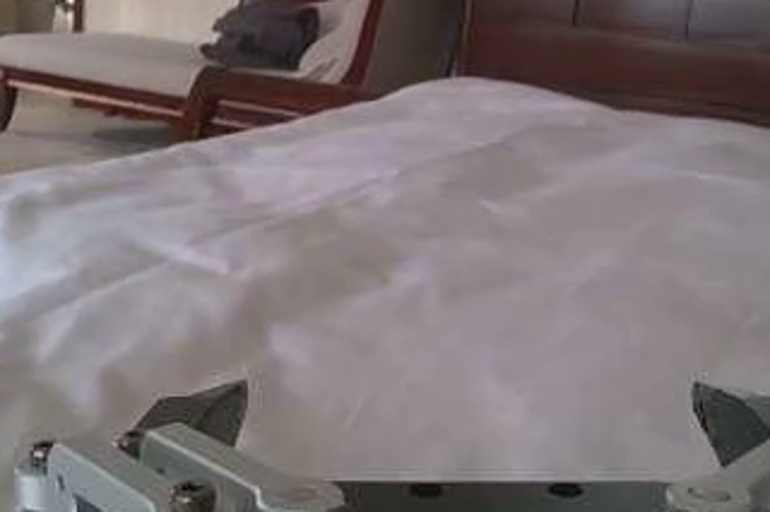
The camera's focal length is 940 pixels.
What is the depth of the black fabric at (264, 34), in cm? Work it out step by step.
True span ≈ 36.0 cm
Opposite edges: (220, 34), (316, 34)
Apparent span = 316 − 220 = 96 px
Depth = focal length × true span / apparent span = 940 × 36.0 / 96 = 352.5 cm
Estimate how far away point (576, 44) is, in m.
3.00
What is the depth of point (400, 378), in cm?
46.5
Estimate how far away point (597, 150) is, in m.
1.07
